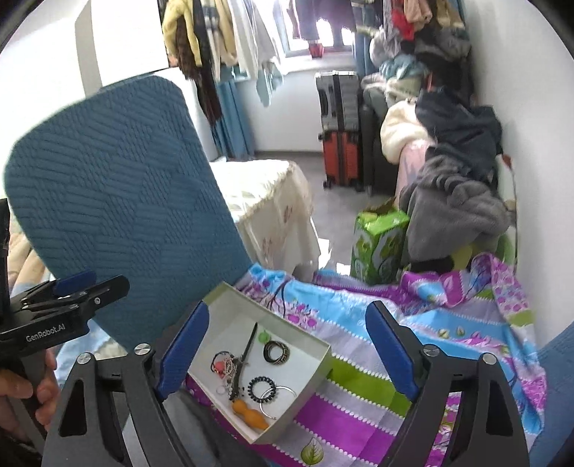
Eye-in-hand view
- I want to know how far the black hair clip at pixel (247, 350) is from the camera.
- approximately 0.397m
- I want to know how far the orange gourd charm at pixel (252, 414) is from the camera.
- approximately 0.281m
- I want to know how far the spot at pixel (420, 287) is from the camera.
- approximately 0.560m
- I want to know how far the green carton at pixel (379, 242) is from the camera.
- approximately 0.731m
